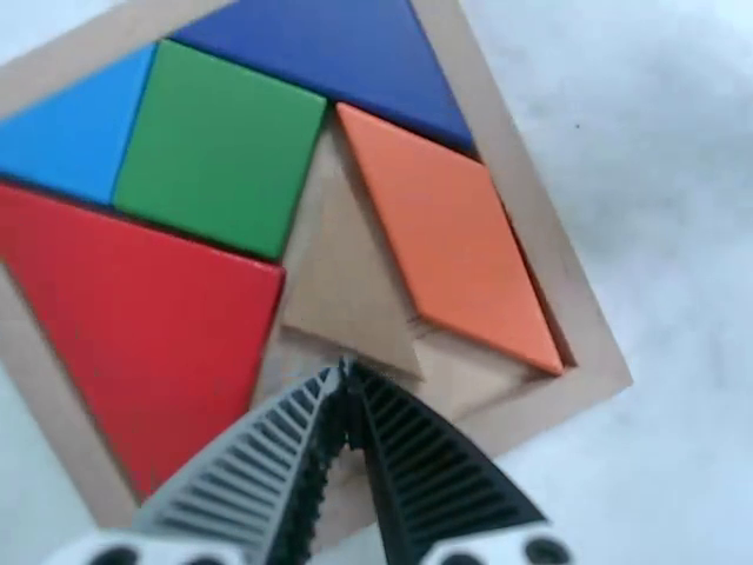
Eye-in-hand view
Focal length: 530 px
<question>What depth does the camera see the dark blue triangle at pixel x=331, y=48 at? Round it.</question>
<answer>Roughly 4 inches from the viewpoint.</answer>
